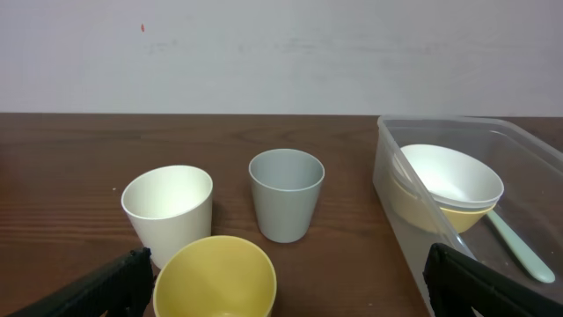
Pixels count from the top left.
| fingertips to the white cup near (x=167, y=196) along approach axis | 17 cm |
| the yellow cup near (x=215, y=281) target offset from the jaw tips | left: 5 cm, down: 12 cm, forward: 9 cm |
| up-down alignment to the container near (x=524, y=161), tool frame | down: 8 cm |
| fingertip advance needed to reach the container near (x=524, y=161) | 23 cm |
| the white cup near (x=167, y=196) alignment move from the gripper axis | left: 12 cm, down: 9 cm |
